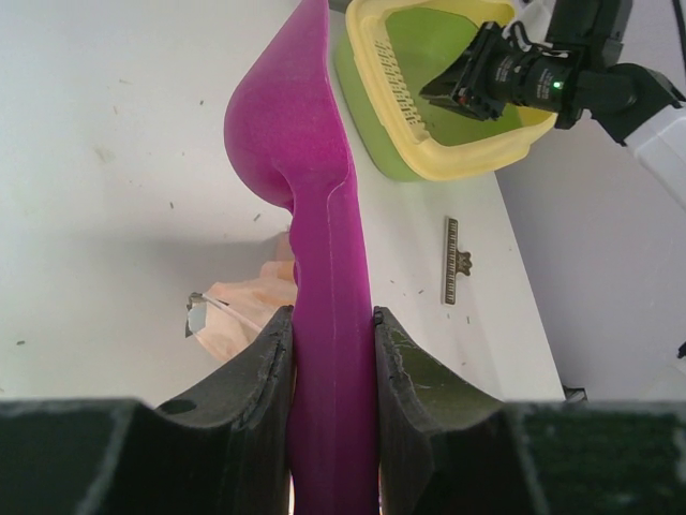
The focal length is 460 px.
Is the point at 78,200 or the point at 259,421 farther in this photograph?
the point at 78,200

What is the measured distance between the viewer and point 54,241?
1.283ft

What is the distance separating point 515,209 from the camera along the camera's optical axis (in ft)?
3.018

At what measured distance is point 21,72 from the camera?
1.353 ft

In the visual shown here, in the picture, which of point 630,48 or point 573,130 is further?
point 573,130

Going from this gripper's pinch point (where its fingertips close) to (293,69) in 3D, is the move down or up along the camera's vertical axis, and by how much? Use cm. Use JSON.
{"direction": "up", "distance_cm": 8.5}

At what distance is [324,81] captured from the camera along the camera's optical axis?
159 millimetres

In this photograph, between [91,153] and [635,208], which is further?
[635,208]

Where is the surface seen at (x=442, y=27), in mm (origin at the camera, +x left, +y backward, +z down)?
(-162, -752, -376)

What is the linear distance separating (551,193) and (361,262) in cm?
83.3

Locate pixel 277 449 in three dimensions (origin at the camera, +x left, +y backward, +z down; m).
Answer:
(0.012, -0.086, 0.036)

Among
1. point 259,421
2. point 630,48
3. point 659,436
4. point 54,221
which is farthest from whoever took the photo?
point 630,48

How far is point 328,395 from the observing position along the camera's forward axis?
0.112m

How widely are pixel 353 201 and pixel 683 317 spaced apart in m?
0.804

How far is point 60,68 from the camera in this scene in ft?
1.426

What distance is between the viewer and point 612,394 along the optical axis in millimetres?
826

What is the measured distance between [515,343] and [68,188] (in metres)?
0.676

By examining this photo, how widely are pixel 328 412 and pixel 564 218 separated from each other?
85.6 centimetres

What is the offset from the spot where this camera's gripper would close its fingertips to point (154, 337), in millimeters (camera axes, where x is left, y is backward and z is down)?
(171, -272, 55)

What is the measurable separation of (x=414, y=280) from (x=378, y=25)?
35.3 cm

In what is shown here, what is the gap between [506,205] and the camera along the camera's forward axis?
936mm

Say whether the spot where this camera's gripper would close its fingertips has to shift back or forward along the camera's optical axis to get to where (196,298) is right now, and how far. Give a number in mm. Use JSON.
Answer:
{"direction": "forward", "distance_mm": 171}

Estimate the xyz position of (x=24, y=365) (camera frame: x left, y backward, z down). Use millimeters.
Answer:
(249, -355, 84)

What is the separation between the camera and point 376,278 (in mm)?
613

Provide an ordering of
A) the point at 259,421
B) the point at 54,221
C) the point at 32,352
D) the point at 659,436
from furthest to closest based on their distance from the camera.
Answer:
the point at 54,221 > the point at 32,352 > the point at 259,421 > the point at 659,436

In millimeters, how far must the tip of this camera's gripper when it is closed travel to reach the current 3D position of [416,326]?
496

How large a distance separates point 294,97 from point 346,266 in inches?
2.58
